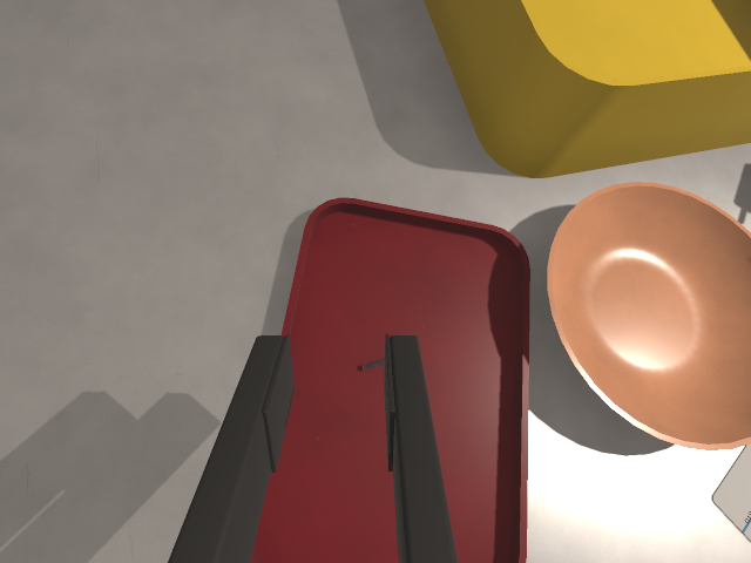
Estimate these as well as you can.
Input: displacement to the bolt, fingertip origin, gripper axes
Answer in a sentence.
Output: It needs 1.3 centimetres right, 5.6 centimetres down and 7.0 centimetres forward.
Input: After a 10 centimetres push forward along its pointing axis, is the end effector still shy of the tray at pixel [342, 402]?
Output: no
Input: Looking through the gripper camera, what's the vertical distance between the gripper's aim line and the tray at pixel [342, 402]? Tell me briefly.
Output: Roughly 7.1 centimetres down.
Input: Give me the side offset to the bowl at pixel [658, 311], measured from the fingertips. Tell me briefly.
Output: Best guess: 19.5 centimetres right.
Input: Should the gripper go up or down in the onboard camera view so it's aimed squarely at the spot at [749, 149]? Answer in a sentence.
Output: Move up in the image.
